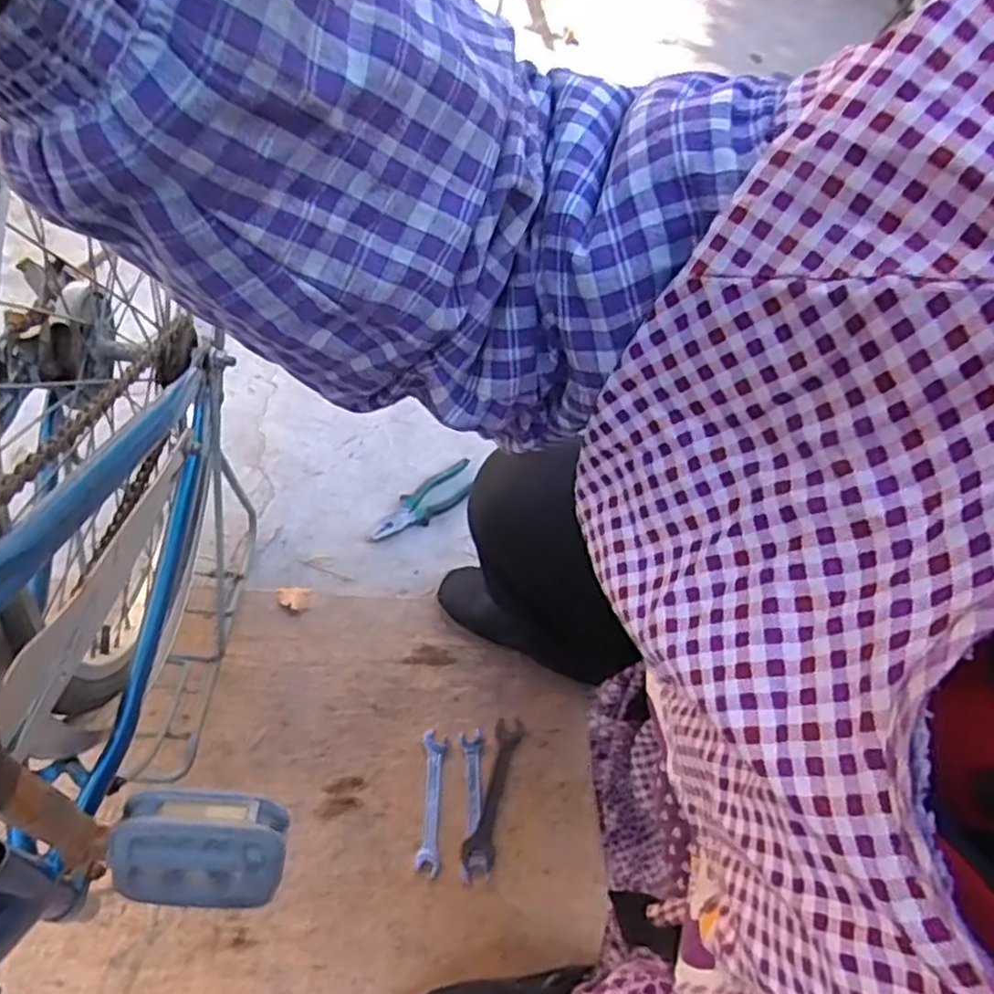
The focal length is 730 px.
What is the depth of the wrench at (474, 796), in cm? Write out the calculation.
Edges: (473, 732), (472, 878)
True size across the line of sight: about 16.2 cm
Apparent size = sqrt((473 - 472)^2 + (878 - 732)^2) = 146 px
Depth = focal length * true size / apparent size = 730 * 16.2 / 146 = 81.0 cm
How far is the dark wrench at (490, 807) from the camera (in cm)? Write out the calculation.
Edges: (510, 721), (471, 882)
True size across the line of sight: about 18.6 cm
Apparent size = sqrt((510 - 471)^2 + (882 - 721)^2) = 166 px
Depth = focal length * true size / apparent size = 730 * 18.6 / 166 = 81.8 cm
